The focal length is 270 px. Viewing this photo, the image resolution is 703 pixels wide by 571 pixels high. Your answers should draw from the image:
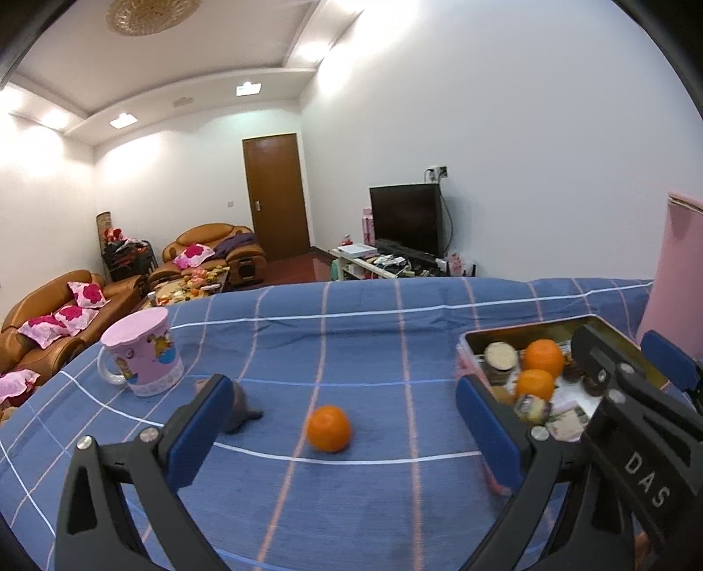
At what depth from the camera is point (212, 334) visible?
34.4 centimetres

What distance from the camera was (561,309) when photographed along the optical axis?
260mm

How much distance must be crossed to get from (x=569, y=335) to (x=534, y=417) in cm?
16.5

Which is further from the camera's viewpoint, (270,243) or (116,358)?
(270,243)

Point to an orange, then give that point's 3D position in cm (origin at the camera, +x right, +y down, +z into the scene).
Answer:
[328, 427], at (-1.1, 9.2, 18.1)

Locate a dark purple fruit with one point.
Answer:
(240,402)

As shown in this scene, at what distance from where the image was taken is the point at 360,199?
2.571 meters

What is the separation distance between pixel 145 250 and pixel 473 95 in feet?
13.533

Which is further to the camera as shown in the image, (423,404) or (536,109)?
(536,109)

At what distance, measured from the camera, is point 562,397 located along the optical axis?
182mm

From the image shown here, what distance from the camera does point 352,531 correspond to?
0.395ft

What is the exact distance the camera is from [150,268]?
10.303 feet

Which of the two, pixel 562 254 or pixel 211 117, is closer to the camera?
pixel 562 254

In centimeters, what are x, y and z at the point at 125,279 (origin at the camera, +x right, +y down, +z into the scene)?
(-294.6, -28.4, 274.0)

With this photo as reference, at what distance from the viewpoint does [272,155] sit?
3745 mm

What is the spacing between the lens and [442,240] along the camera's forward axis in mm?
1477

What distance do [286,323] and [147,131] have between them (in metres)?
4.746

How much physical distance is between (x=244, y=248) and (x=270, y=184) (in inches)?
55.46

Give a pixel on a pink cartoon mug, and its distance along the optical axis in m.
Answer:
(143, 354), 0.238 m

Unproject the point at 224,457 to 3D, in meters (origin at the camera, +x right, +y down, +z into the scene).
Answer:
(-0.098, 0.130, 0.179)
